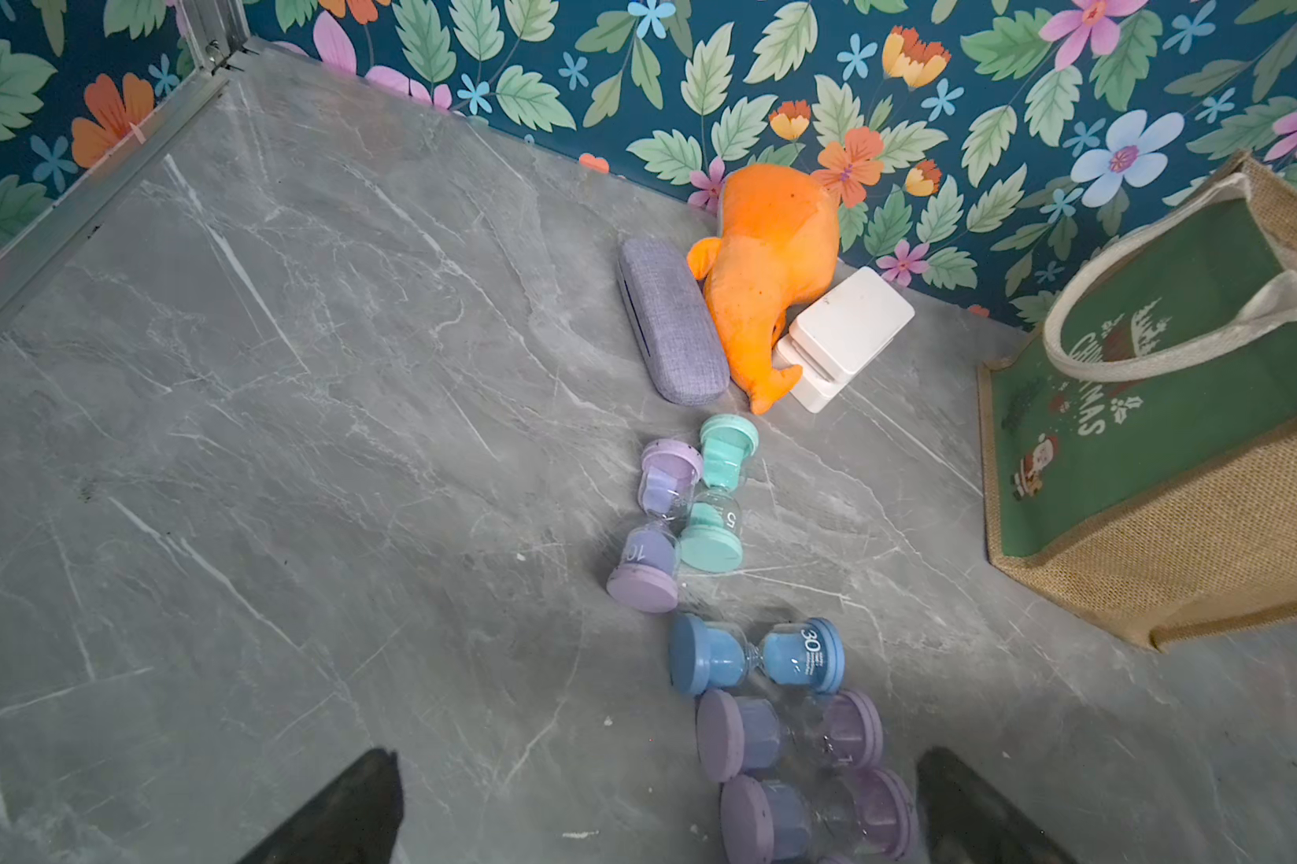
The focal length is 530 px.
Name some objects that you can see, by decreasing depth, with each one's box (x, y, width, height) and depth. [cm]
orange plush toy: [688, 164, 152, 251], 44.0 cm
white plastic box: [774, 268, 140, 145], 43.9 cm
purple fabric case: [619, 238, 111, 168], 40.1 cm

